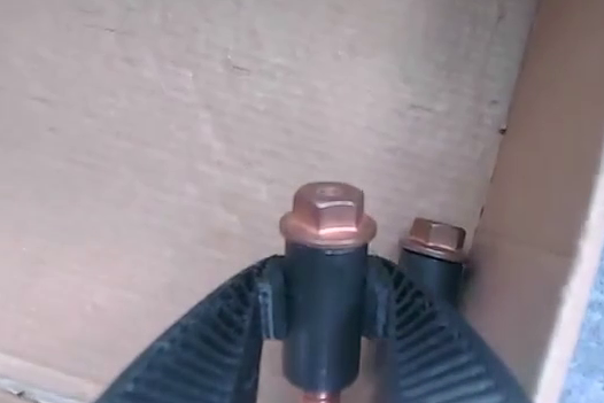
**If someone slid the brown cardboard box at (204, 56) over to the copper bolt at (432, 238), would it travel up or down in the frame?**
Down.

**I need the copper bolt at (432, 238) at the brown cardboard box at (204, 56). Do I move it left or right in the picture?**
Left.

